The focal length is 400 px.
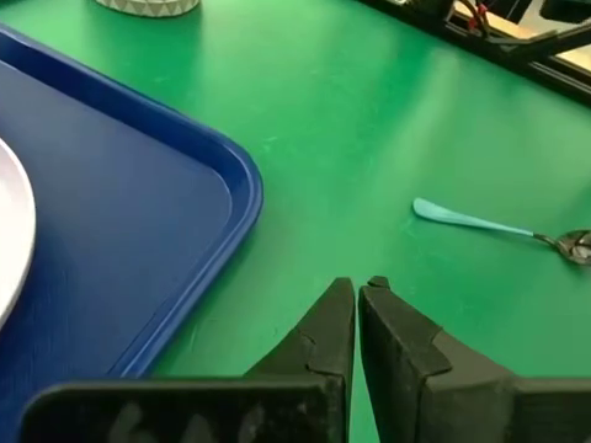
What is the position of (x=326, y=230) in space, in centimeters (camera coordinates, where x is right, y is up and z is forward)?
(2.5, -0.7, 30.7)

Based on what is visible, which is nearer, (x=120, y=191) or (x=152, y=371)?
(x=152, y=371)

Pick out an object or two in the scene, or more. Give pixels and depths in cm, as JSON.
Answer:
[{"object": "tray", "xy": [237, 185], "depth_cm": 30.6}]

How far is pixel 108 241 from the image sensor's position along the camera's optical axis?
10.51 inches

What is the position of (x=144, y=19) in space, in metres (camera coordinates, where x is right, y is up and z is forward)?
(-0.159, 0.214, 0.430)

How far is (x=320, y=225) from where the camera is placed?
0.308m

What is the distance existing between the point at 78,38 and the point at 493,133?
434 millimetres

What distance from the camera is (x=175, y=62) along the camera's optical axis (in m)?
0.396

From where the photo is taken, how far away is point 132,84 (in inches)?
14.38

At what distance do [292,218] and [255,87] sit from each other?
161 mm

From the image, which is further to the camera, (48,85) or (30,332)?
(48,85)

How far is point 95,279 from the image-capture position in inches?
9.84

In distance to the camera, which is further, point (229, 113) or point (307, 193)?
point (229, 113)

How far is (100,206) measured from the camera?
11.09 inches

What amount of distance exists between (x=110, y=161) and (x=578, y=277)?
0.394 m

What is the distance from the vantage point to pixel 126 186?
29.6 centimetres

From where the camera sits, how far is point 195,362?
0.232m

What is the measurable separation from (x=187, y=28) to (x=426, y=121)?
0.275 meters
